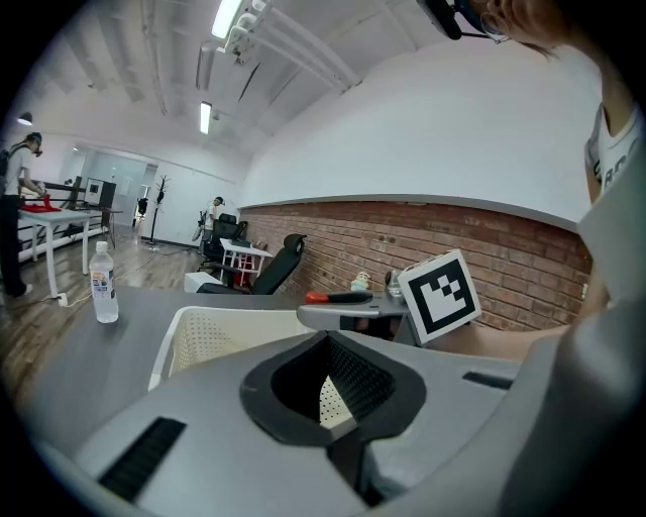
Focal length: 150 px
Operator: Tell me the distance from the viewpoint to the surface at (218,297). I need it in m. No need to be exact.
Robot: Approximately 0.55 m.
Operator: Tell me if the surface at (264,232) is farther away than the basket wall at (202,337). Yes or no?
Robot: yes
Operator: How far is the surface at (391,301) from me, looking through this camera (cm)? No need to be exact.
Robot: Somewhere near 16 cm.
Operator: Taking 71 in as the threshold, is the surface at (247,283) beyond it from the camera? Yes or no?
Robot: yes
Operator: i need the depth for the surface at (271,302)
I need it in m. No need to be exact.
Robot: It's roughly 0.64 m from the lens.
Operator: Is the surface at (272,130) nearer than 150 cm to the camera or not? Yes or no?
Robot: no
